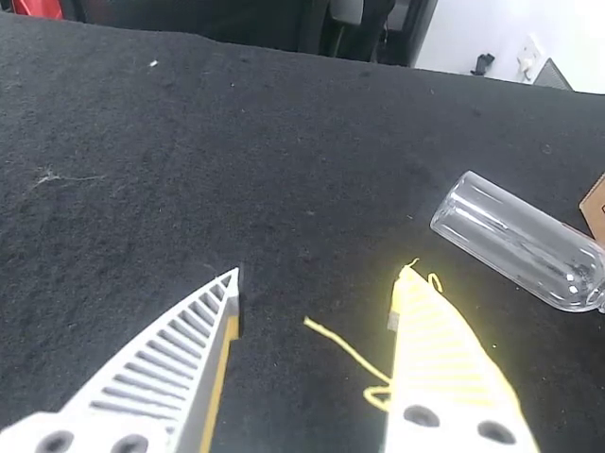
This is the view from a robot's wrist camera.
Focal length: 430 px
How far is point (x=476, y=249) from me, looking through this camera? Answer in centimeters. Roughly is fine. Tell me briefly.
26 cm from the camera.
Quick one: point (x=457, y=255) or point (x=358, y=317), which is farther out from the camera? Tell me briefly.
Farther: point (x=457, y=255)
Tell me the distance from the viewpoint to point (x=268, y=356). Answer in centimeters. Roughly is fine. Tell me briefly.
Roughly 21 cm.
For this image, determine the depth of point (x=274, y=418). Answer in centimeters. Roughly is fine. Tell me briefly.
About 19 cm.
